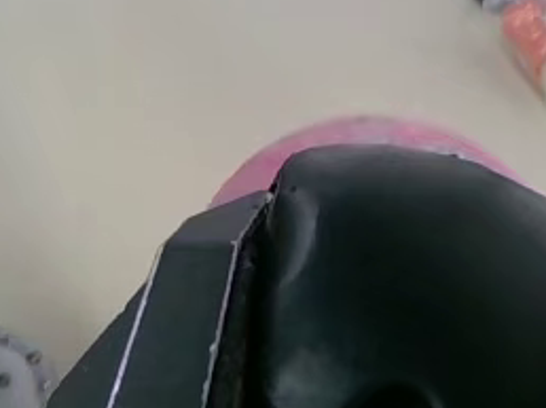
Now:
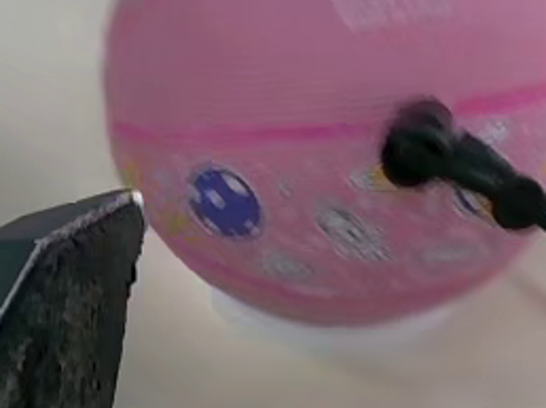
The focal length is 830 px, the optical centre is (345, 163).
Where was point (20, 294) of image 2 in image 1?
on the gripper
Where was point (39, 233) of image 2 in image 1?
on the gripper
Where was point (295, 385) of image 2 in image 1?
out of view
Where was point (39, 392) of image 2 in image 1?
on the gripper
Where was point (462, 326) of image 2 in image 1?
out of view
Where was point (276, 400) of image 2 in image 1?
out of view
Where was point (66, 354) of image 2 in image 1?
on the gripper
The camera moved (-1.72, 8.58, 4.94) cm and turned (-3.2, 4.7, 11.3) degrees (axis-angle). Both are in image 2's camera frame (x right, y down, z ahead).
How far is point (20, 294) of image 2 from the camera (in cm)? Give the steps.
Same point in image 1: it moves with the camera, so can't triangulate
Estimated depth: about 6.9 cm
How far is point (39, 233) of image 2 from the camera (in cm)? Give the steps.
Same point in image 1: it moves with the camera, so can't triangulate
Estimated depth: about 7.8 cm
